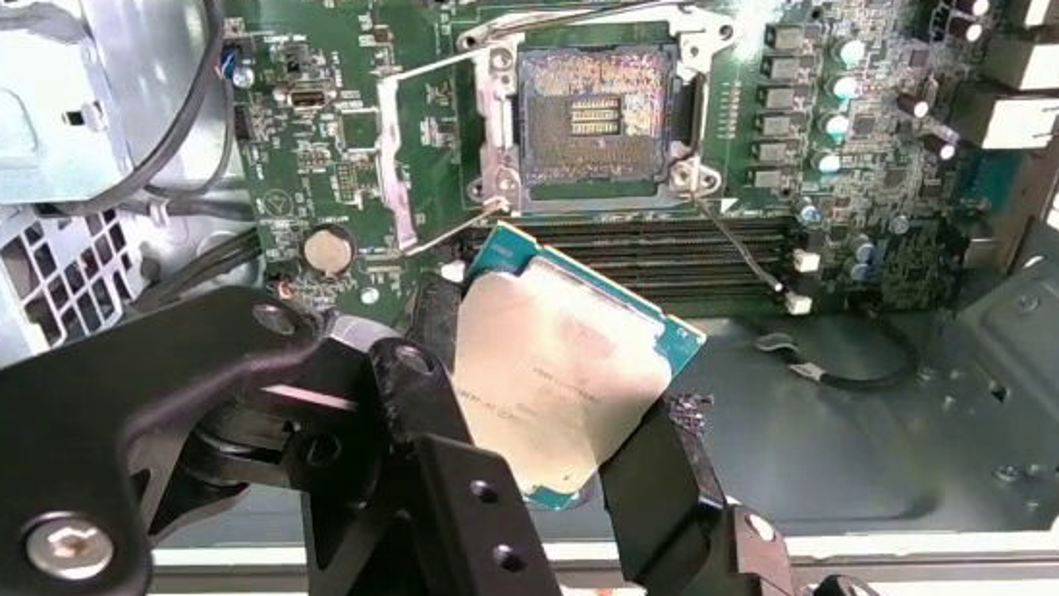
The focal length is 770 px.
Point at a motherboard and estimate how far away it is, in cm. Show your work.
Pixel: (847, 110)
Edges: (238, 138), (1054, 138)
Size in pixels = 1054 - 238 = 816 px
True size ≈ 30.1 cm
Distance = focal length · true size / size in pixels = 770 · 30.1 / 816 = 28.4 cm
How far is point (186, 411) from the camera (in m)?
0.09
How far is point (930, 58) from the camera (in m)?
0.28
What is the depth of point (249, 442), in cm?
10.8
